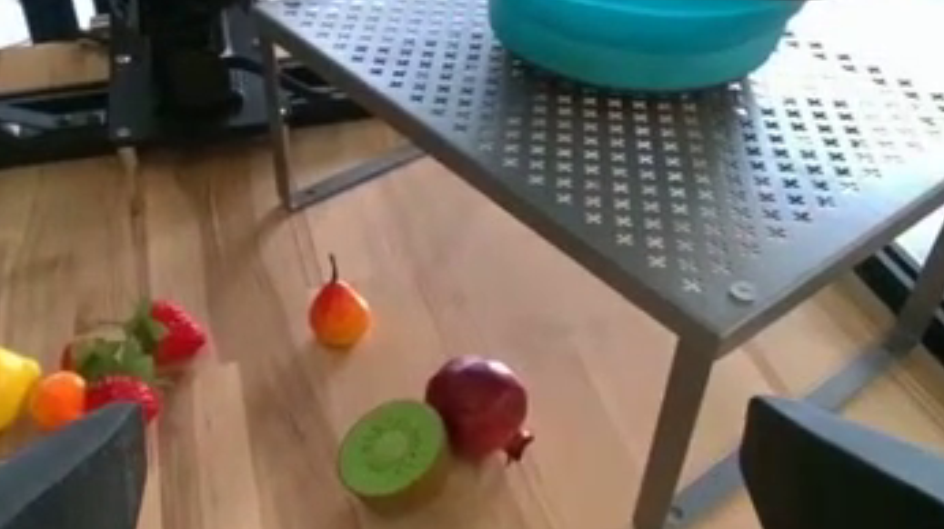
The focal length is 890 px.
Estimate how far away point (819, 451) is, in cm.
9.1
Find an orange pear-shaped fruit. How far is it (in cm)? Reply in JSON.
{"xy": [339, 317], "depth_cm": 46.9}
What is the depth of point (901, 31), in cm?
249.9
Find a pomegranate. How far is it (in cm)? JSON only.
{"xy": [478, 396], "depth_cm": 40.1}
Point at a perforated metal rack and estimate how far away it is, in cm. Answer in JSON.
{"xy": [721, 194], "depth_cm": 34.8}
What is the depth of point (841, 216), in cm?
33.6
